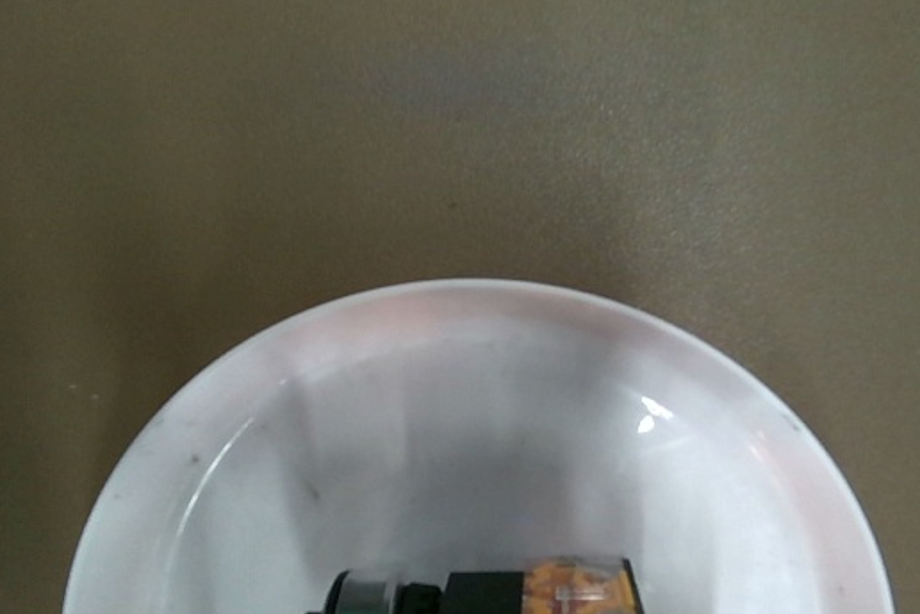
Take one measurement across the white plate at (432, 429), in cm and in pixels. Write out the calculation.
Physical span ~ 16.5 cm
Edge pixels: (94, 508), (861, 514)
Span in pixels = sqrt((861 - 94)**2 + (514 - 508)**2) = 767 px
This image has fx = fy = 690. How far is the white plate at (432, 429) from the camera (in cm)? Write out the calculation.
Depth = focal length * physical span / span in pixels = 690 * 16.5 / 767 = 14.8 cm
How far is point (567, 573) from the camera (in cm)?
15.0
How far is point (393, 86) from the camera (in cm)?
15.1
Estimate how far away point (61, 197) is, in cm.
15.4
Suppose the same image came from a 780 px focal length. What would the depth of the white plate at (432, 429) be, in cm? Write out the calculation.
Depth = focal length * physical span / span in pixels = 780 * 16.5 / 767 = 16.8 cm
